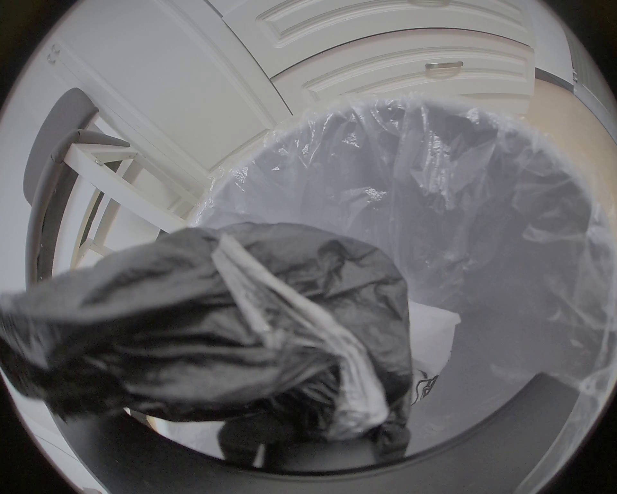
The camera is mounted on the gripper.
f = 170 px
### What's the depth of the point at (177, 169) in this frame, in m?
0.446 meters

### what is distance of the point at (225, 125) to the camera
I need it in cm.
35.3 centimeters

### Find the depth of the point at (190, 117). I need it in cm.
31.0 centimeters

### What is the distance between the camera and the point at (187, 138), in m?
0.360 meters

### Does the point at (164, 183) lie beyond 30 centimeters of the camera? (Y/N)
Y

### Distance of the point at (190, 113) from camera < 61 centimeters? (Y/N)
Y

